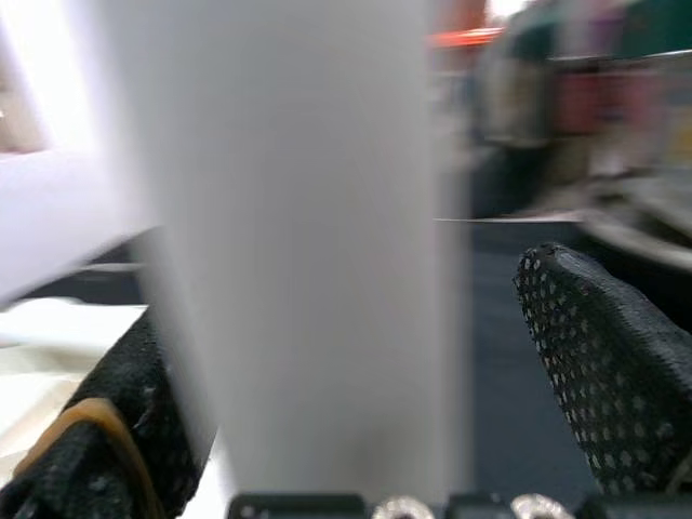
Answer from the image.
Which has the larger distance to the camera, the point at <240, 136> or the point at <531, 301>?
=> the point at <531, 301>
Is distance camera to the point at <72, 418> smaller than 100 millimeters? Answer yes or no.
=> yes
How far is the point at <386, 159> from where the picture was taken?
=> about 44 millimeters
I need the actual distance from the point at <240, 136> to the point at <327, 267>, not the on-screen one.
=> about 18 millimeters
